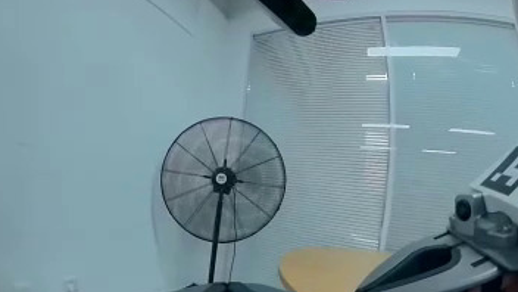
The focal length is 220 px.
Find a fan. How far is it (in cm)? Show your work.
Location: (224, 170)
Edges: (179, 225), (266, 134)
Apparent span = √((266 - 179)² + (225 - 134)²) = 126 px
True span ≈ 80.0 cm
Depth = focal length × true span / apparent span = 220 × 80.0 / 126 = 139.7 cm
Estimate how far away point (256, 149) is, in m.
1.415
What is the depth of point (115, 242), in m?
1.270
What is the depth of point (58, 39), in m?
0.852
